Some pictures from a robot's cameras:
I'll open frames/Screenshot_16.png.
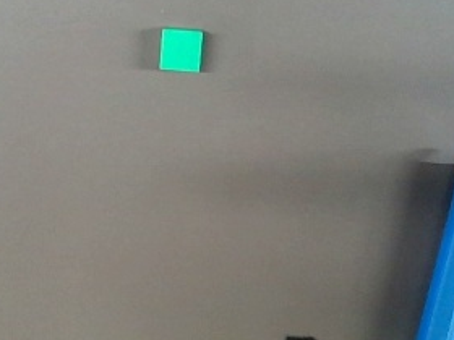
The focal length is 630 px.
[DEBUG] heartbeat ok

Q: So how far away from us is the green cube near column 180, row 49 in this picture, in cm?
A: 55 cm.
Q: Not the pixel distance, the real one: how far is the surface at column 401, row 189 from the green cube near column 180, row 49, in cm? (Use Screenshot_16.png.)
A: 26 cm.
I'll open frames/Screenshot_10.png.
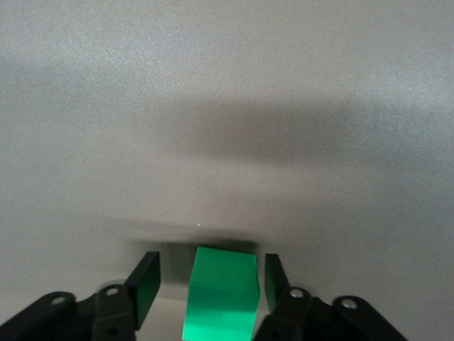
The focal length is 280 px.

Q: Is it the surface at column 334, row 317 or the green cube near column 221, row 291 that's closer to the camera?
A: The surface at column 334, row 317.
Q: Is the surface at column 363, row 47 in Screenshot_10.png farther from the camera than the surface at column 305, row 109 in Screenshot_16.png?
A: No.
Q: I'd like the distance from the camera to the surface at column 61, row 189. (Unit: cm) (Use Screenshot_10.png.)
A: 15 cm.
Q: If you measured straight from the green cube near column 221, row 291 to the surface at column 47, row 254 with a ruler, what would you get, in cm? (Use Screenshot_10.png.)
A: 11 cm.
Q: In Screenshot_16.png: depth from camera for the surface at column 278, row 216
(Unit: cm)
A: 63 cm.
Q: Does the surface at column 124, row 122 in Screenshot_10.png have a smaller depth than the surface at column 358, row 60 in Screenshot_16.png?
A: Yes.
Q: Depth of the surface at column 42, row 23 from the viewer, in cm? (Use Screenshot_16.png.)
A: 56 cm.
